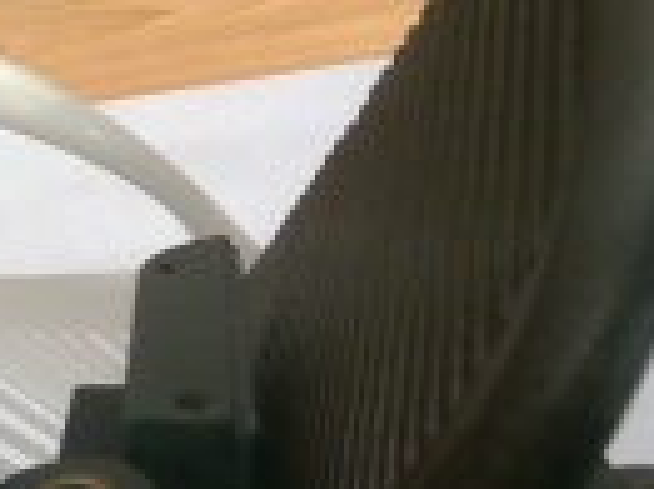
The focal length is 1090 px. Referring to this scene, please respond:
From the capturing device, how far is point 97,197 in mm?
329

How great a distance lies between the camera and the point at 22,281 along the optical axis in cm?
15.9

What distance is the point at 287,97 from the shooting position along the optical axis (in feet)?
1.015

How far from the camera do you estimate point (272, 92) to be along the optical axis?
0.314 m

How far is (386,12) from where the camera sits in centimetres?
33.9

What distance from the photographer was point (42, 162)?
13.97 inches

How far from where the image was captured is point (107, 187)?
0.330 metres

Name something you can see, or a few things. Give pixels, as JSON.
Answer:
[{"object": "dark comb", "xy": [471, 237]}]

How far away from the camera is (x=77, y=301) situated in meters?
0.157
